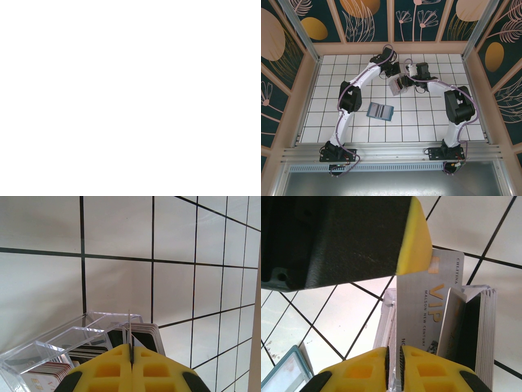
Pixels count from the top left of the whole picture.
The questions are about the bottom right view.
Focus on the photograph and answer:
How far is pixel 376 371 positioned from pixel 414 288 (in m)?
0.055

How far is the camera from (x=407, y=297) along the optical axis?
0.101 m

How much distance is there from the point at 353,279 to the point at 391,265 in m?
0.017

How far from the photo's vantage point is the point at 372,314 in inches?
9.15

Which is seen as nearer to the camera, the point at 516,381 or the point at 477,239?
the point at 516,381

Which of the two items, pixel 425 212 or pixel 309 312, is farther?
pixel 309 312

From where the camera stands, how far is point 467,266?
0.193 m

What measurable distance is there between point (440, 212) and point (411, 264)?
0.209m

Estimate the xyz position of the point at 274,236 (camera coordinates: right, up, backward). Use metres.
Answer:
(-0.040, 0.020, -0.055)

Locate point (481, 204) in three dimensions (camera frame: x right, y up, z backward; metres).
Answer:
(0.121, 0.122, -0.213)

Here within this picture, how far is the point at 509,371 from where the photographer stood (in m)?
0.143

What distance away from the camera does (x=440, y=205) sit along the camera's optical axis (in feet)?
0.804

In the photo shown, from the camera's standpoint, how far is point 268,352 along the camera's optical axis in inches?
12.34

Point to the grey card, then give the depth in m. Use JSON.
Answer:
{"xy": [424, 302], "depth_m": 0.106}

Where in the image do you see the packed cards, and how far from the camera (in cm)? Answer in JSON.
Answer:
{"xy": [487, 326], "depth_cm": 10.2}

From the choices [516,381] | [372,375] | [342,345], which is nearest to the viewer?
[372,375]

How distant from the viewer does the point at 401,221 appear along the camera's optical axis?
0.219 ft

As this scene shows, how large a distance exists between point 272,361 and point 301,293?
0.136 m

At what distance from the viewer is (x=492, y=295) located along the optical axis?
106 millimetres
